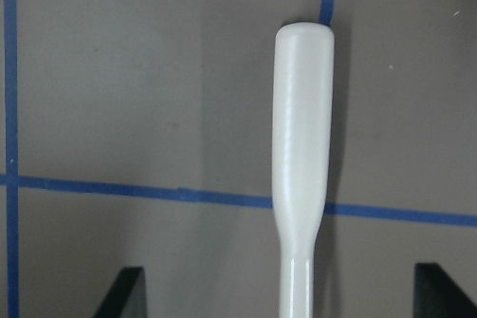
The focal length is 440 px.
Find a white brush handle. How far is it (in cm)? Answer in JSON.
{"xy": [303, 45], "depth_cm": 27.8}
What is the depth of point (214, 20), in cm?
33.3
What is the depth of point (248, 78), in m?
0.341
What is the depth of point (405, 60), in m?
0.337
